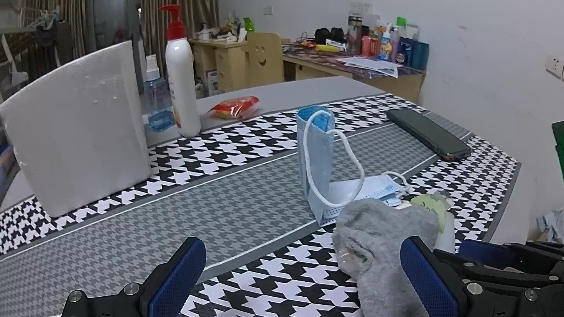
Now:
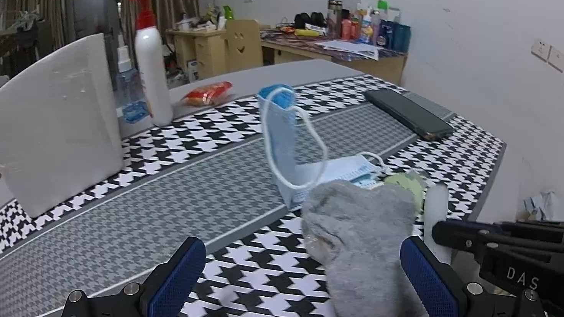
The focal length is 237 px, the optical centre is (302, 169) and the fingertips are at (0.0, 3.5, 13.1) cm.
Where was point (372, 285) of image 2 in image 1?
[398, 296]
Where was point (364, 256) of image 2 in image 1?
[392, 270]
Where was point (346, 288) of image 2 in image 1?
[375, 298]
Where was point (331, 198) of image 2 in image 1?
[365, 214]
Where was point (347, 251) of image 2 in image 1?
[378, 264]
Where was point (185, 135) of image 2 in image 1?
[214, 147]
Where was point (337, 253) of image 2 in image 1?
[369, 266]
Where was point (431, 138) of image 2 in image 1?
[451, 158]
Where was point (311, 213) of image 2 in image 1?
[346, 228]
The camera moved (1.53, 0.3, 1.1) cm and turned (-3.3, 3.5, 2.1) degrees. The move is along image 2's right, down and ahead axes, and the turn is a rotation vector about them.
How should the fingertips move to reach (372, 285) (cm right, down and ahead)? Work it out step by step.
Match in image 1: (398, 296)
Lens distortion: too large to triangulate
Depth by eye ≈ 11.8 cm
Right of the camera ≈ 4.0 cm
Down from the camera ≈ 6.5 cm
Offset = (right, down, depth) − fingertips = (4.0, 6.5, 11.8) − (0.0, 3.5, 13.1) = (4.0, 3.0, -1.3) cm
Is that point where the fingertips would close? no
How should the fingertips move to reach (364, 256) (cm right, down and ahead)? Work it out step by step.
Match in image 1: (392, 270)
Lens distortion: too large to triangulate
Depth by eye ≈ 12.8 cm
Right of the camera ≈ 3.6 cm
Down from the camera ≈ 5.1 cm
Offset = (right, down, depth) − fingertips = (3.6, 5.1, 12.8) − (0.0, 3.5, 13.1) = (3.6, 1.6, -0.3) cm
Is that point where the fingertips would close? maybe
